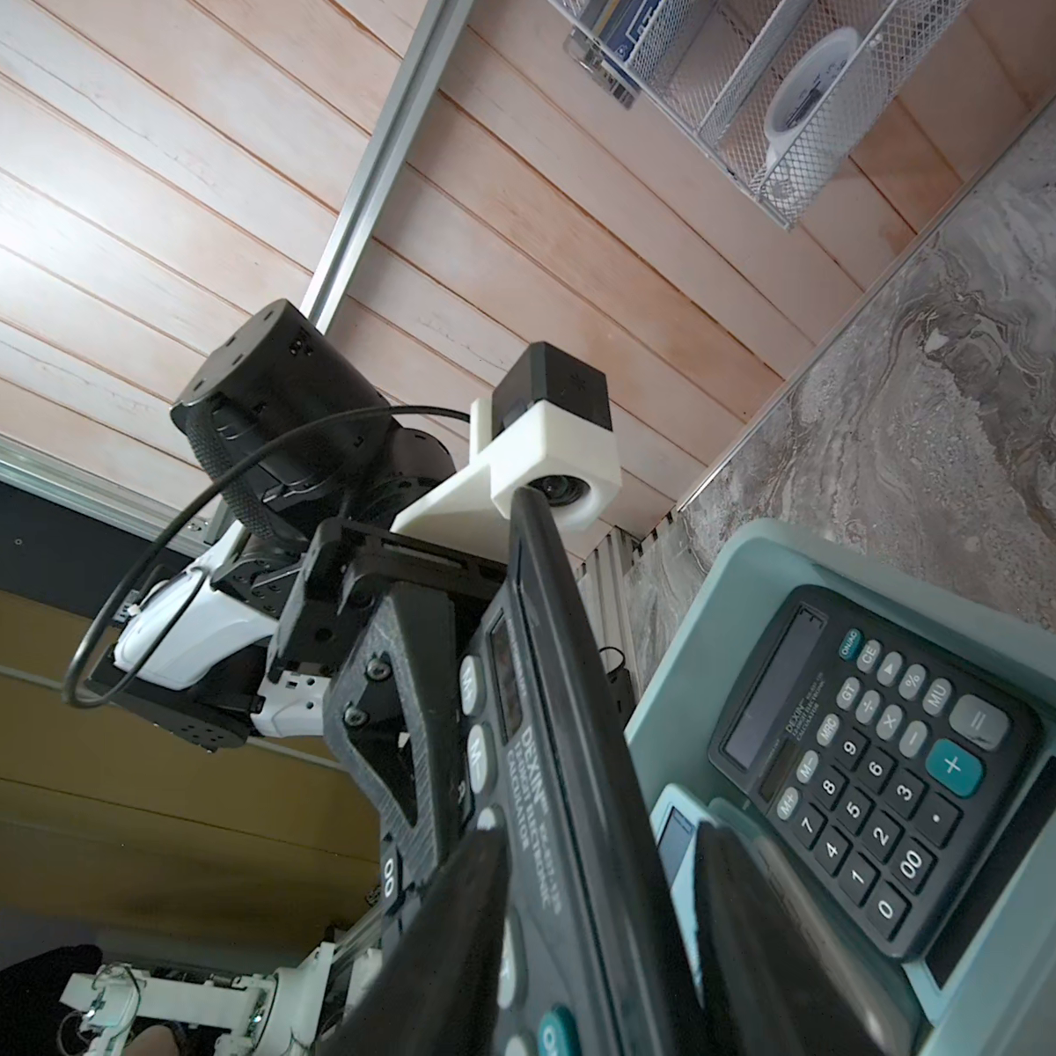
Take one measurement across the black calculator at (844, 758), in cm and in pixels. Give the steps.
Physical size ≈ 14.7 cm
Edge pixels: (733, 691), (986, 843)
Size in pixels = sqrt((986 - 733)^2 + (843 - 691)^2) = 295 px
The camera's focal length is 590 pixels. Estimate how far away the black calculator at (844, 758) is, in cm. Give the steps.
Distance = focal length * physical size / size in pixels = 590 * 14.7 / 295 = 29.4 cm
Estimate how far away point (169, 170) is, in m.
0.525
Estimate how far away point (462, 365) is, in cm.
64.6
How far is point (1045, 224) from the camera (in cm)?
43.5
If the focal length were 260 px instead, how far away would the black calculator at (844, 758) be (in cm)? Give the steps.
Distance = focal length * physical size / size in pixels = 260 * 14.7 / 295 = 13.0 cm
